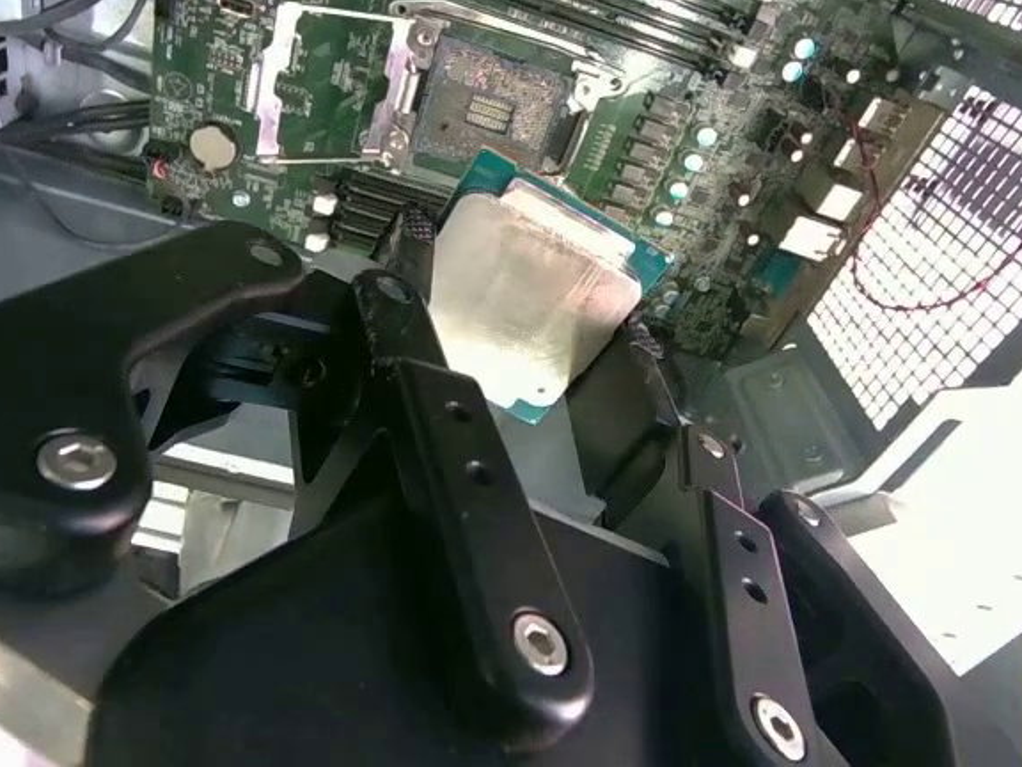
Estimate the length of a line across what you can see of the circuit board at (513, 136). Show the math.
True size ≈ 30.4 cm
Opposite edges: (153, 136), (845, 136)
Size in the image = 845 - 153 = 692 px
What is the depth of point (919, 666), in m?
0.086
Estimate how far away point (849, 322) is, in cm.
29.2
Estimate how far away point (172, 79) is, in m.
0.300
